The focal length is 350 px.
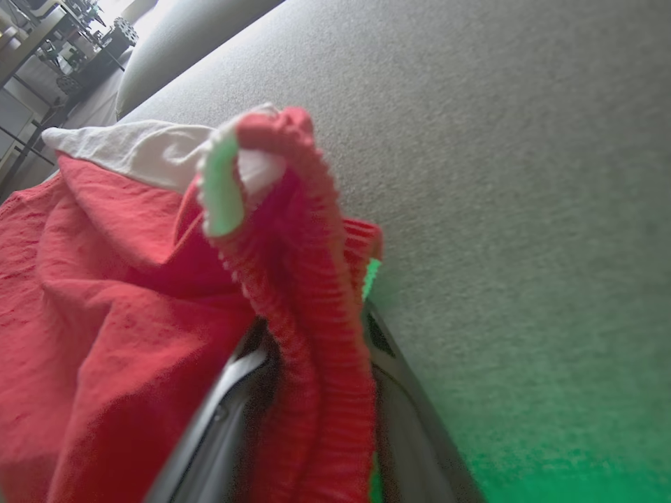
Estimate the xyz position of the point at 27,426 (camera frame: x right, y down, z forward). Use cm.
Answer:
(-9.9, 5.7, 10.1)

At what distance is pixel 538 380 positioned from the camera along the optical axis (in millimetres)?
80

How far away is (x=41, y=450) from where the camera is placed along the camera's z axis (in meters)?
0.095

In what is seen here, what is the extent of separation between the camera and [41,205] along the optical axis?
20.2 centimetres

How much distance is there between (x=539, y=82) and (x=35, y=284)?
8.77 inches

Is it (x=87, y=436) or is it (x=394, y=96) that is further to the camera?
(x=394, y=96)

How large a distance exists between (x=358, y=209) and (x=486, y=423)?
0.073 meters

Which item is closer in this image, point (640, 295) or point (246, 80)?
point (640, 295)

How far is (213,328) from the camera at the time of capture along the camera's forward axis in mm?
95

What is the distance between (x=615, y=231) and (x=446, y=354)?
5.0 cm

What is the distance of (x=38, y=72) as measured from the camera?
2.048 meters

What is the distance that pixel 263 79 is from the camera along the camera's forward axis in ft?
0.673

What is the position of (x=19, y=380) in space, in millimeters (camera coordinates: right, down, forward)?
(-116, 48, 116)

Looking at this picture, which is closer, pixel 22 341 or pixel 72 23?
pixel 22 341

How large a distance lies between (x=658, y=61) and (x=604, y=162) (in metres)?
0.037

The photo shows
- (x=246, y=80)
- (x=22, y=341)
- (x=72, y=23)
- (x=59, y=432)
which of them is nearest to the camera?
(x=59, y=432)

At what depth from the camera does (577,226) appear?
9.0 centimetres

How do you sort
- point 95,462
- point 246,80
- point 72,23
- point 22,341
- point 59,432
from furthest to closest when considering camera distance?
point 72,23 → point 246,80 → point 22,341 → point 59,432 → point 95,462

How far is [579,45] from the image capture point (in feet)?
0.373

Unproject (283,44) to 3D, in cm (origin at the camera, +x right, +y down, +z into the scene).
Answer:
(-3.3, -13.2, 21.6)

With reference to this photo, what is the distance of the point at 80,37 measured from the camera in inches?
80.34

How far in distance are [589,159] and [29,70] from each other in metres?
3.001
